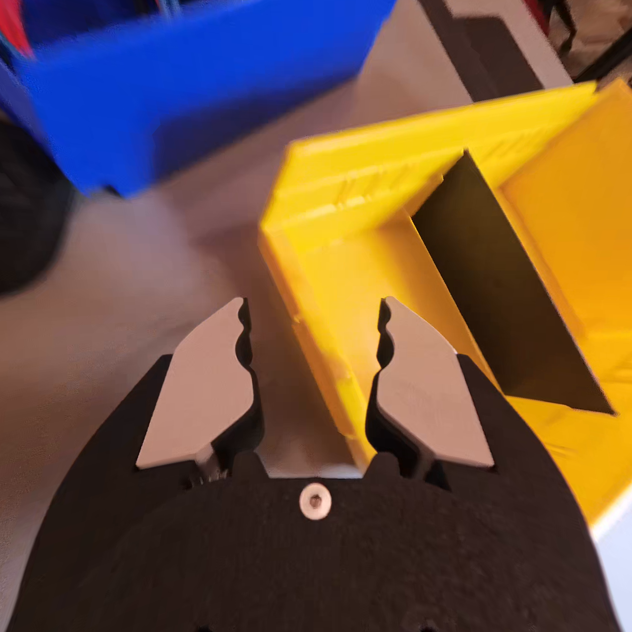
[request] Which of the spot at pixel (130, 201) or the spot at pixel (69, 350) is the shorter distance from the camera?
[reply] When the spot at pixel (130, 201) and the spot at pixel (69, 350) are compared by distance to the camera, the closer is the spot at pixel (69, 350).
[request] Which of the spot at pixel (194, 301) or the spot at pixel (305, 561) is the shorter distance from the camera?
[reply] When the spot at pixel (194, 301) and the spot at pixel (305, 561) are compared by distance to the camera, the closer is the spot at pixel (305, 561).
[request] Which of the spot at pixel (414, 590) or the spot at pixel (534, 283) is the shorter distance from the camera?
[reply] When the spot at pixel (414, 590) and the spot at pixel (534, 283) are compared by distance to the camera, the closer is the spot at pixel (414, 590).
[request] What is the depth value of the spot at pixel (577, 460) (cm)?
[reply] The spot at pixel (577, 460) is at a depth of 14.8 centimeters.
